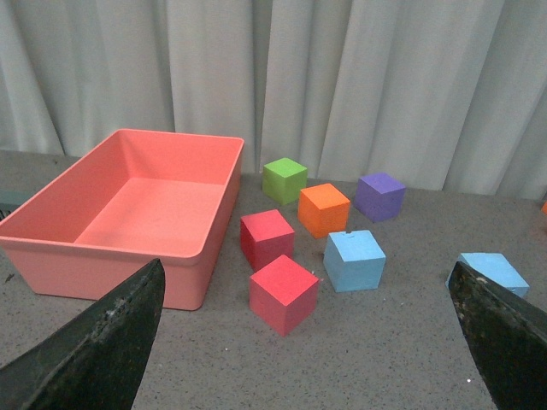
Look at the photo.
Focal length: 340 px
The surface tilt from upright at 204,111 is 2°.
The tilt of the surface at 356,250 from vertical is 88°.
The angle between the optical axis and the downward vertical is 57°.
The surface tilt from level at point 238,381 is 0°.
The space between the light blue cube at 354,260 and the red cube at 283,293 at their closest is 4.8 centimeters.
